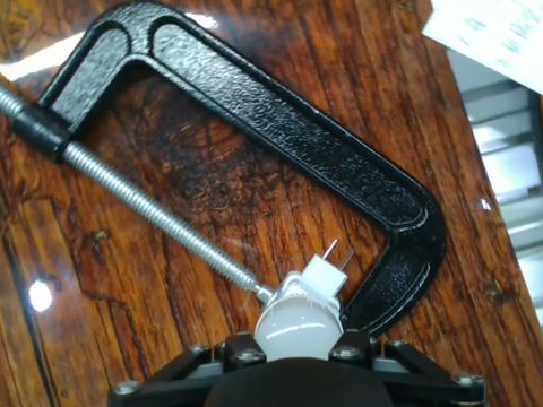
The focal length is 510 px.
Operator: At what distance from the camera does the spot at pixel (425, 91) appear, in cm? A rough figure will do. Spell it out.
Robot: thirty-six centimetres
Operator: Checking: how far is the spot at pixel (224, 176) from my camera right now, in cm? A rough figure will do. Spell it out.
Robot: thirty-eight centimetres
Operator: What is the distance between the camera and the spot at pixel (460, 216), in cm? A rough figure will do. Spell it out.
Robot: thirty-six centimetres
